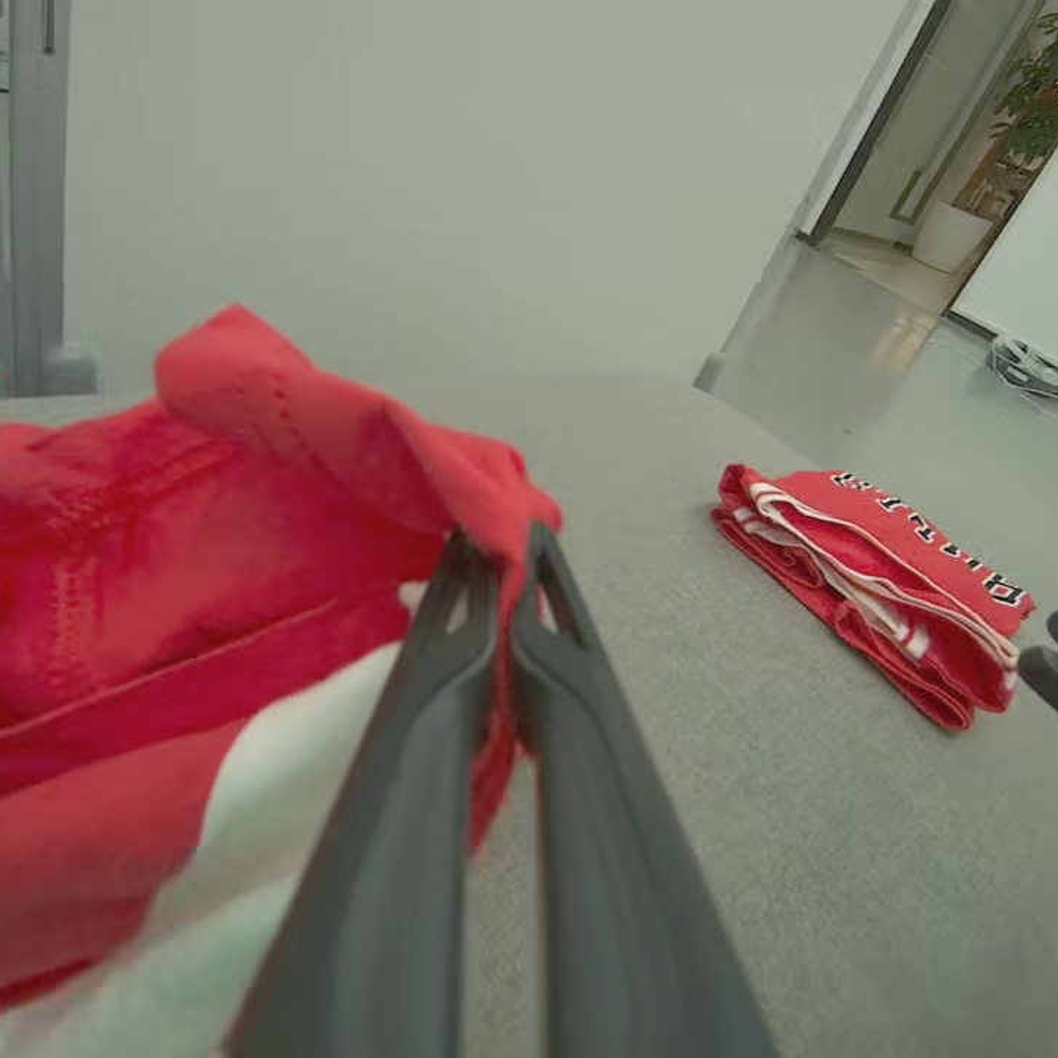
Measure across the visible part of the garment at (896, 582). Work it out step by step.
True span: about 17.8 cm
Endpoints: (780, 478), (1013, 686)
Span in the image = sqrt((1013 - 780)^2 + (686 - 478)^2) = 312 px
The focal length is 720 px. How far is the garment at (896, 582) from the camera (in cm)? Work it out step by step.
Depth = focal length * true span / span in the image = 720 * 17.8 / 312 = 41.1 cm
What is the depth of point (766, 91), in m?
0.875
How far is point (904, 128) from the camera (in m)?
3.855
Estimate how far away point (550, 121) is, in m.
0.733
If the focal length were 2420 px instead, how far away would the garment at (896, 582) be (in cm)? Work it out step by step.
Depth = focal length * true span / span in the image = 2420 * 17.8 / 312 = 138.1 cm
